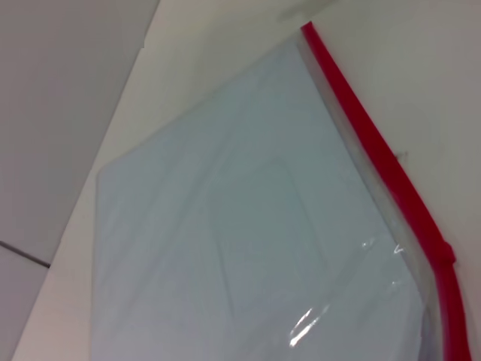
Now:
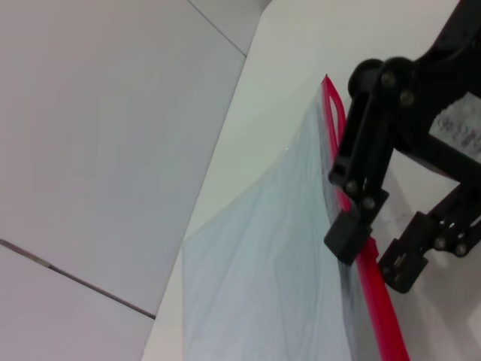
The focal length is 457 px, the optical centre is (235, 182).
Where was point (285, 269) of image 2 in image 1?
[209, 219]
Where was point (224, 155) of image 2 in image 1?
[138, 86]
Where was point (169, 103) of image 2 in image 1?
[75, 16]
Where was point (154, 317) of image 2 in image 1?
[48, 266]
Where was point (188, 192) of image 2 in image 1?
[94, 124]
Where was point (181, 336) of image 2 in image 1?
[82, 287]
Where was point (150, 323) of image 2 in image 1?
[43, 273]
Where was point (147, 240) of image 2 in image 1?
[43, 177]
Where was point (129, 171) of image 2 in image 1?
[22, 92]
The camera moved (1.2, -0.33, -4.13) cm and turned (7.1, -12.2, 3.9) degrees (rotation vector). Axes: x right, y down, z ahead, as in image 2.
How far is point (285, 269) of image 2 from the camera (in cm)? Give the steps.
Same point in image 1: (209, 219)
Lens distortion: small
Without the rotation = (209, 219) rotated by (-7.1, 12.2, -3.9) degrees = (312, 276)
Parallax in x = 312 - 285 = 27 px
Pixels from centre = 312 - 235 = 77 px
Depth = (focal length * move right - pixels from centre * move ahead) / parallax = (457 * 1.2 - 77 * (-4.13)) / 27 = (548.4 - (-318.01)) / 27 = 866.41 / 27 = 32.1 cm
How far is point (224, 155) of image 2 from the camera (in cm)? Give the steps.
Same point in image 1: (138, 86)
Lens distortion: small
Without the rotation = (138, 86) rotated by (-7.1, 12.2, -3.9) degrees = (233, 149)
Parallax in x = 233 - 224 = 9 px, too small to triangulate
Estimated depth ~ 51.3 cm
